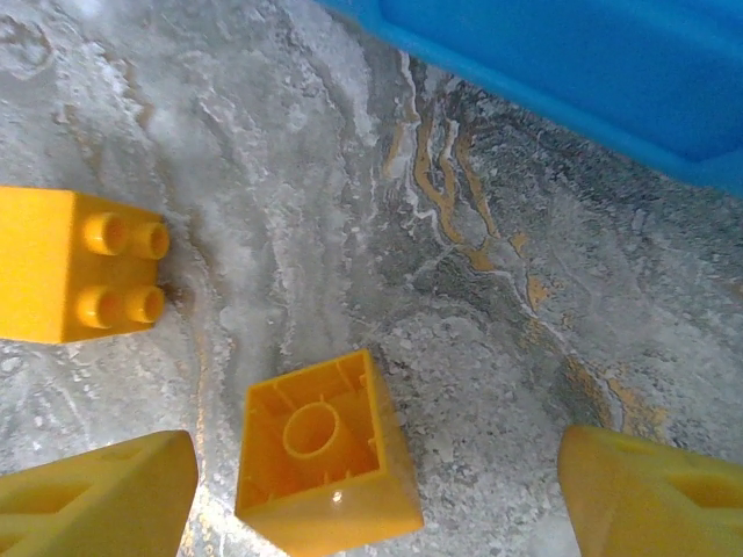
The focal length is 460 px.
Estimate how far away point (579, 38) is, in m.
0.07
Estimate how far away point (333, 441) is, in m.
0.09
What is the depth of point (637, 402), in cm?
10.7
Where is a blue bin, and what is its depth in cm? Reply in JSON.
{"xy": [639, 74], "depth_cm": 6.7}
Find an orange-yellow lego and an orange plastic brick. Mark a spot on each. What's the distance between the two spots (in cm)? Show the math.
Orange-yellow lego: pixel (81, 254), depth: about 9.4 cm
Orange plastic brick: pixel (326, 482), depth: about 9.3 cm
Difference across the image: about 6.9 cm
Depth difference = 9.4 - 9.3 = 0.1 cm
Distance = sqrt(difference across the image^2 + depth difference^2) = sqrt(6.9^2 + 0.1^2) = 6.9 cm
